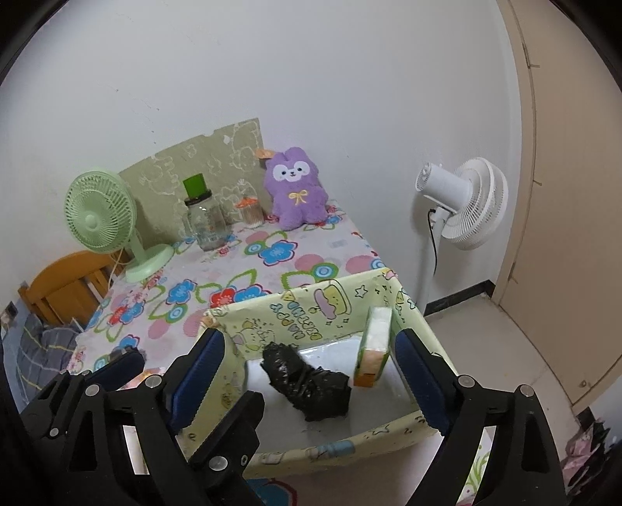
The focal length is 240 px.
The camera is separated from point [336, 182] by 67.2 centimetres.
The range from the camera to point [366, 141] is 61.5 centimetres.
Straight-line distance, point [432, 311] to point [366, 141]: 92.3 centimetres.
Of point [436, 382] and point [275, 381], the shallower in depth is point [436, 382].
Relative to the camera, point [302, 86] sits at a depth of 50.3 centimetres.
